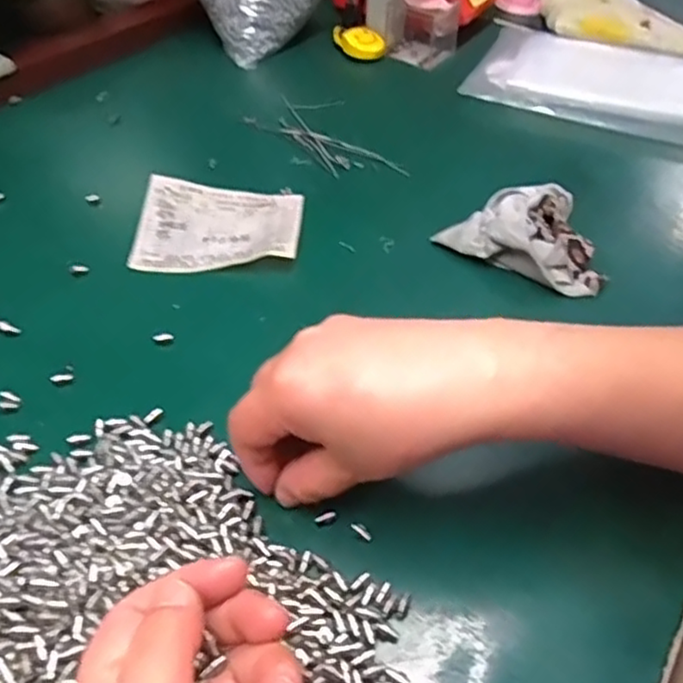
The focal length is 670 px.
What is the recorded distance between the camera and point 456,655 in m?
0.280

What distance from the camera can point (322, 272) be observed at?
1.478 ft

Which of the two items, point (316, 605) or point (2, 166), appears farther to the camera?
point (2, 166)

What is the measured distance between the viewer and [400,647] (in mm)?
282

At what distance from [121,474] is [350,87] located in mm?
482

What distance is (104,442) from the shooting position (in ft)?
1.140

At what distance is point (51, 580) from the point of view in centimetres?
28.3

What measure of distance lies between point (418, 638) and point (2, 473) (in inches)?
8.26

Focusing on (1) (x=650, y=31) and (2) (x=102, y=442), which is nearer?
(2) (x=102, y=442)

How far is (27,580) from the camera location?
283 mm

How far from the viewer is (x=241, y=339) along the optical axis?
1.340 feet

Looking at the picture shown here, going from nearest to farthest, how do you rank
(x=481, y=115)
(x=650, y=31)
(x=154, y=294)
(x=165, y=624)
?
(x=165, y=624) < (x=154, y=294) < (x=481, y=115) < (x=650, y=31)

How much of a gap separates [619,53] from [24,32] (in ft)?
1.918

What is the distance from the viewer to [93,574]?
0.283 metres

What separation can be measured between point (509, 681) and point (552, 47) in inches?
24.81

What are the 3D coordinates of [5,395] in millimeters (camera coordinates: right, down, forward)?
(-177, 28, 367)

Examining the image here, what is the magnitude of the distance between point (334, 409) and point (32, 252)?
0.284m

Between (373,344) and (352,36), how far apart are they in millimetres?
518

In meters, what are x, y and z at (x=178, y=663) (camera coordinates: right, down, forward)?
(-0.048, 0.095, 0.207)

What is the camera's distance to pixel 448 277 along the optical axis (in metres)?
0.448

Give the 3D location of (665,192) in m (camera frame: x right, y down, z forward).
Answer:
(0.277, -0.127, 0.554)

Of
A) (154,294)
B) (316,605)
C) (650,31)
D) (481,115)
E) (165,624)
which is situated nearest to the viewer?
(165,624)

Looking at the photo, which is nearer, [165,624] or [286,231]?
[165,624]
